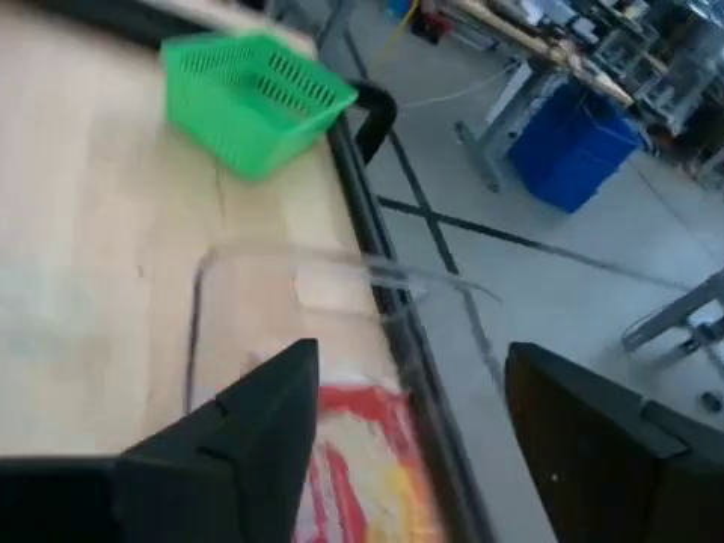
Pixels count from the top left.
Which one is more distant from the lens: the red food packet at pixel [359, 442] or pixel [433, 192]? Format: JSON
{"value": "pixel [433, 192]"}
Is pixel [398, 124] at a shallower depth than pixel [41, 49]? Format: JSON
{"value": false}
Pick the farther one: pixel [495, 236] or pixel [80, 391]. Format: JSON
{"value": "pixel [495, 236]"}
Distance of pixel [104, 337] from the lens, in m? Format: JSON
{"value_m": 0.25}
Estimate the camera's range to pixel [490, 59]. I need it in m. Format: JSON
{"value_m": 4.38}
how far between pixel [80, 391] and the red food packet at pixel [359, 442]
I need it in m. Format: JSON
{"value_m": 0.14}
